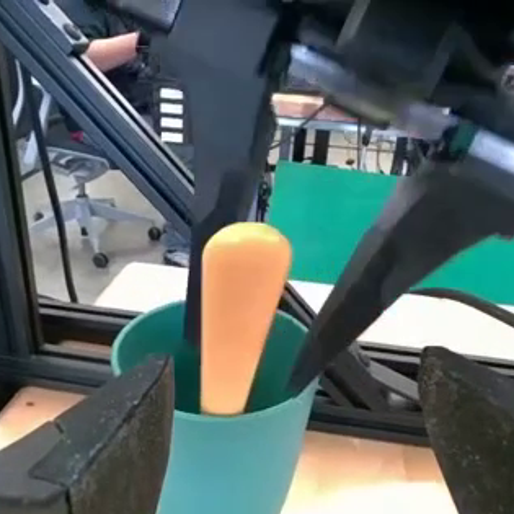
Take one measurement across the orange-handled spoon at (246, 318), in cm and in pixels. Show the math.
Real span ~ 1.8 cm
Opposite edges: (202, 317), (273, 319)
Span in pixels = sqrt((273 - 202)**2 + (319 - 317)**2) = 71 px
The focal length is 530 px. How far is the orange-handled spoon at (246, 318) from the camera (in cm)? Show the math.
Depth = focal length * real span / span in pixels = 530 * 1.8 / 71 = 13.4 cm
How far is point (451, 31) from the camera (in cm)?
11.3
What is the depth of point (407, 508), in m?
0.272
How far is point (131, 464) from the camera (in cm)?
7.7
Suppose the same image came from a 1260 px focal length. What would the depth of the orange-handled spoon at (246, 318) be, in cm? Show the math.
Depth = focal length * real span / span in pixels = 1260 * 1.8 / 71 = 31.9 cm
